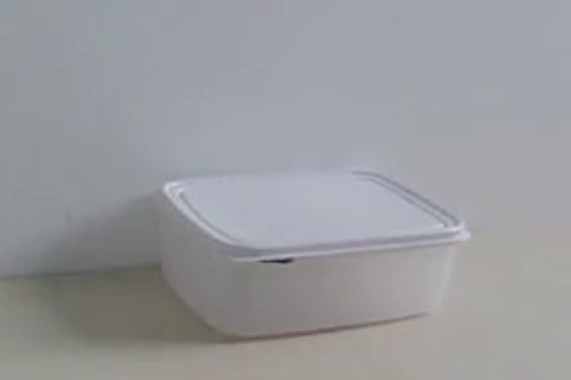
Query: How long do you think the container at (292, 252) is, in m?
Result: 0.193 meters.
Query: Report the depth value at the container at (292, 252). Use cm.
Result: 62.7 centimeters.
